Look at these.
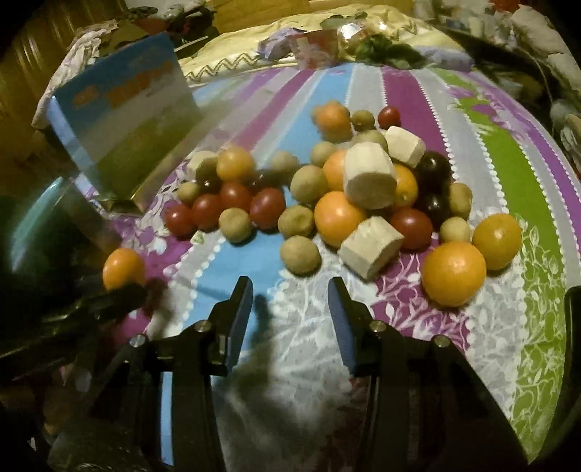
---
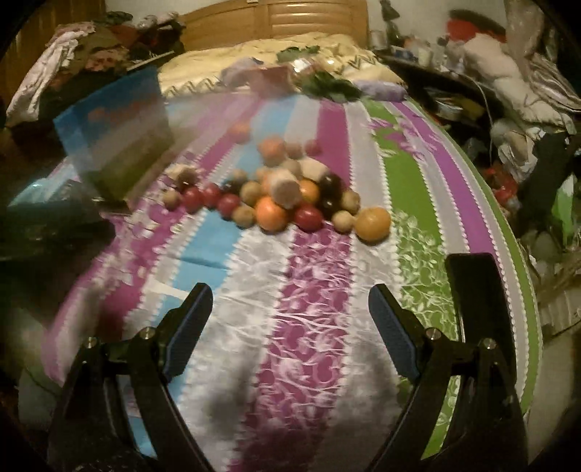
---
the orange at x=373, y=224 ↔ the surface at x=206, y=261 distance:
6.9 in
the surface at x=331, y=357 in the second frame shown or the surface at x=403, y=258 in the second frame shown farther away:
the surface at x=403, y=258 in the second frame shown
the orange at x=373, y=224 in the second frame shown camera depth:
8.3 in
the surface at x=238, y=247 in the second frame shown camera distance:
9.3 in
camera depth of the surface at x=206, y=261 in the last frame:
8.8 in
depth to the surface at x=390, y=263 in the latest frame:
8.0 in
